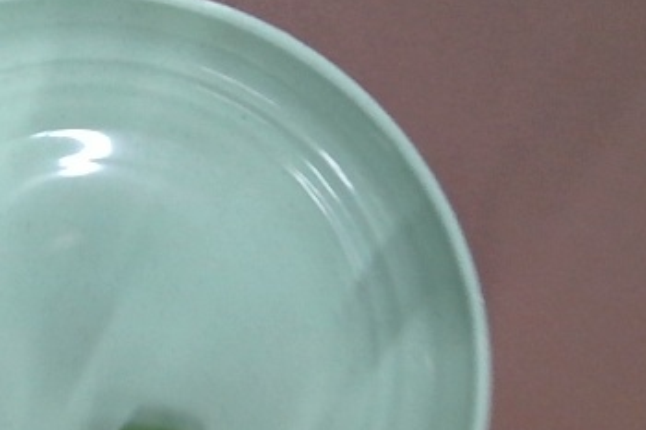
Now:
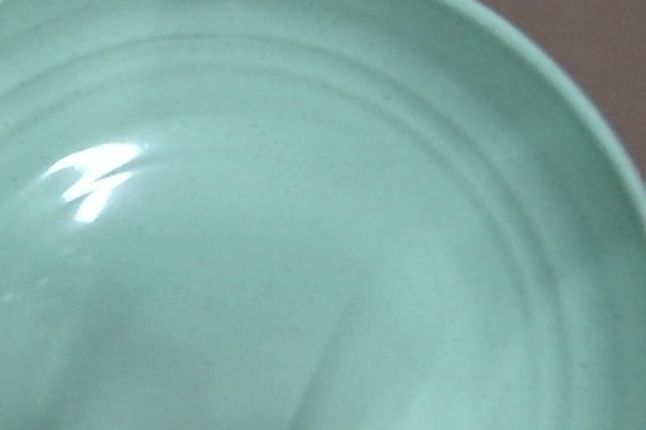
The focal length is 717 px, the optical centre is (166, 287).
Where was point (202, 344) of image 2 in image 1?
[82, 323]
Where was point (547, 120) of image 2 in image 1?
[371, 144]
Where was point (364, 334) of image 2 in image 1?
[224, 321]
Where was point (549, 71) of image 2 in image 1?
[365, 103]
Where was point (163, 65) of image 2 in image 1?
[48, 86]
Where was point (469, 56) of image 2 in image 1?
[303, 87]
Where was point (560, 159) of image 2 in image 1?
[385, 177]
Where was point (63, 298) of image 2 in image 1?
out of view
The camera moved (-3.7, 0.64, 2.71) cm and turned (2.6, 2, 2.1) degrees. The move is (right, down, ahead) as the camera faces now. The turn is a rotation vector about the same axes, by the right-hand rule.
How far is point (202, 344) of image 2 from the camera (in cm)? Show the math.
Match in image 1: (82, 323)
Lens distortion: small
With the camera's turn undone = (82, 323) rotated by (-2.6, -2, -2.1) degrees = (58, 360)
Parallax in x = 58 - 202 = -144 px
Pixels from centre = 58 - 166 = -108 px
Depth = (focal length · move right - pixels from centre · move ahead) / parallax = (717 · (-3.7) - (-108) · 2.71) / (-144) = (-2652.9 - (-292.68)) / (-144) = -2360.22 / (-144) = 16.4 cm
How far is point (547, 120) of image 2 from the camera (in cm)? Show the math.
Match in image 1: (371, 144)
Lens distortion: small
With the camera's turn undone = (371, 144) rotated by (-2.6, -2, -2.1) degrees = (338, 172)
Parallax in x = 338 - 547 = -209 px
Pixels from centre = 338 - 166 = 172 px
Depth = (focal length · move right - pixels from centre · move ahead) / parallax = (717 · (-3.7) - 172 · 2.71) / (-209) = (-2652.9 - 466.12) / (-209) = -3119.02 / (-209) = 14.9 cm
